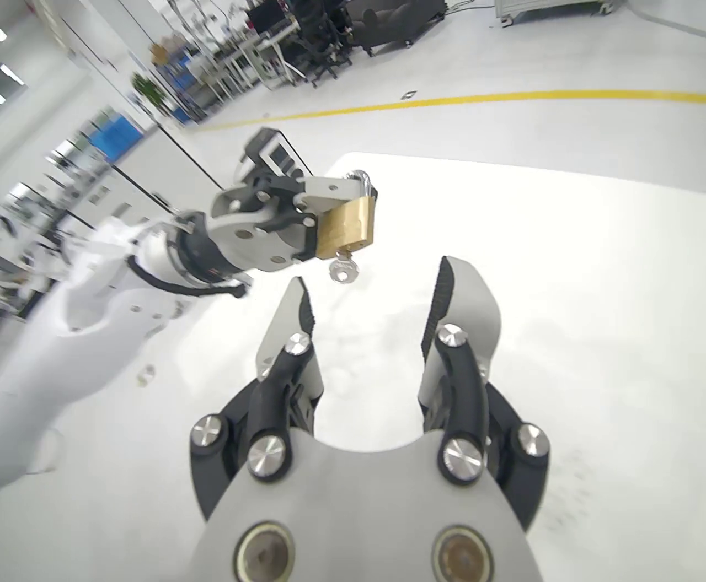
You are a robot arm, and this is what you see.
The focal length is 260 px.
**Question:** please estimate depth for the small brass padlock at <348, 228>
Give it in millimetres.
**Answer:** It's roughly 173 millimetres from the lens.

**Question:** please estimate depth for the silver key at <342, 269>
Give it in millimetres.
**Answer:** It's roughly 194 millimetres from the lens.

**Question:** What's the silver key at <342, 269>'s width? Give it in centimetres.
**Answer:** 2.2 centimetres

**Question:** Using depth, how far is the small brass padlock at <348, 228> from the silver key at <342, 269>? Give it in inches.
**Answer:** Just about 1.3 inches.

